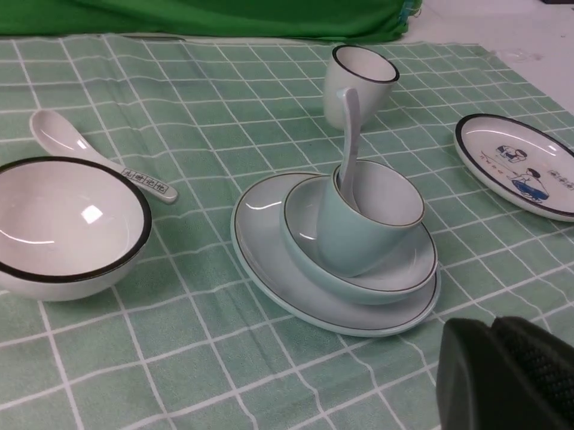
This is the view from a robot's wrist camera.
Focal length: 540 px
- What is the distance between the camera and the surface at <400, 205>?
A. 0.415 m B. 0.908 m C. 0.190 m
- A.
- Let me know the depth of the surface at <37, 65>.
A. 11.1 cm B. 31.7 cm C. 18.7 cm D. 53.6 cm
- D.
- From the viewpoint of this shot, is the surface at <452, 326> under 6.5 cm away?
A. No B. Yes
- A.
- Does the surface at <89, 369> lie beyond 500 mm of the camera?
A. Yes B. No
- B.
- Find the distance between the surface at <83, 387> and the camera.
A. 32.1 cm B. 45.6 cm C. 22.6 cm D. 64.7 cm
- A.
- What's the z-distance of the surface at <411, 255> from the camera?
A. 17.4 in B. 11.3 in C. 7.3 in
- A.
